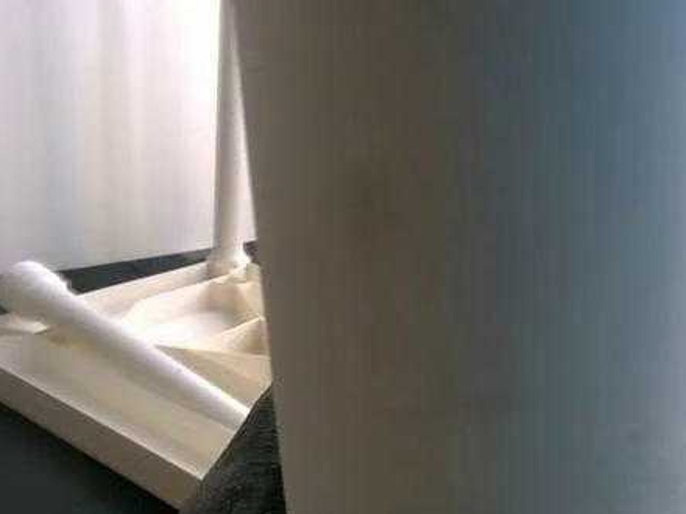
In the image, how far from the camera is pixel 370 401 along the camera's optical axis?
2.15 inches

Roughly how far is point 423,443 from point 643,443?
2.0 cm

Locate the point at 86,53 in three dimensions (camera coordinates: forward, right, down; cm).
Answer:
(77.2, -29.1, -23.2)

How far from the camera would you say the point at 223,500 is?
0.219ft

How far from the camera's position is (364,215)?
0.167 feet

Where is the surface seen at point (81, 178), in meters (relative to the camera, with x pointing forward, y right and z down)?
(0.807, -0.314, -0.094)

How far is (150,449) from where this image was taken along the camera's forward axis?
0.453m

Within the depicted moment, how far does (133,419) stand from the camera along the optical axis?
19.20 inches

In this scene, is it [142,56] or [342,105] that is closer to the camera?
[342,105]

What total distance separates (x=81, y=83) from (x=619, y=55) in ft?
2.688

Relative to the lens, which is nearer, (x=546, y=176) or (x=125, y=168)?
(x=546, y=176)

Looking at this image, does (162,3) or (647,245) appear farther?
(162,3)

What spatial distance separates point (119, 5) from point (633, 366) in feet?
2.752

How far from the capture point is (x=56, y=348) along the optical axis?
21.42 inches

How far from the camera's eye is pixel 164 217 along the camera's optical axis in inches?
35.56

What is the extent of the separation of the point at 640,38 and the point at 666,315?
2.2 cm

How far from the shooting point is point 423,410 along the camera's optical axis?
5.3cm

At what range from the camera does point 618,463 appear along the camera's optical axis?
0.054 meters

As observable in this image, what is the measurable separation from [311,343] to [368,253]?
0.011 m

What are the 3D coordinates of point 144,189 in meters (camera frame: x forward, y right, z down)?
(0.870, -0.259, -0.088)
